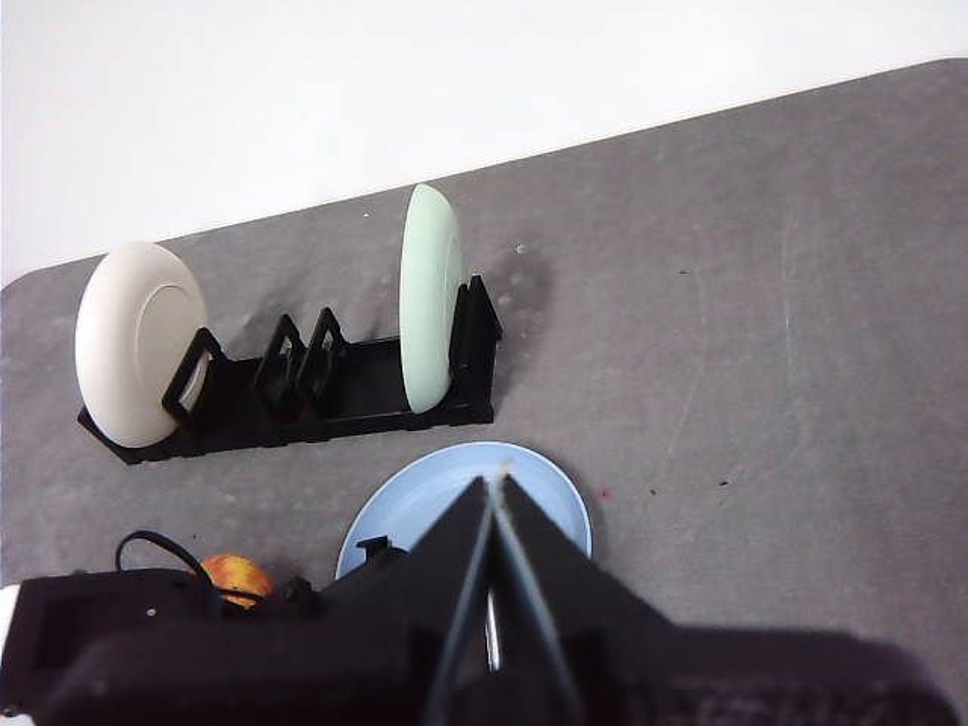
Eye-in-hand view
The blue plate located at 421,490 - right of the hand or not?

No.

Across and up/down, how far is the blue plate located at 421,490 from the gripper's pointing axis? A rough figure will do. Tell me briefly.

Go 2 in to the left and 9 in down.

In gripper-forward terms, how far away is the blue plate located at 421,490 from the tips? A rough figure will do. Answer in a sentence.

Counting only the direction the gripper points, the blue plate located at 421,490 is ahead of the jaw tips by 15 in.

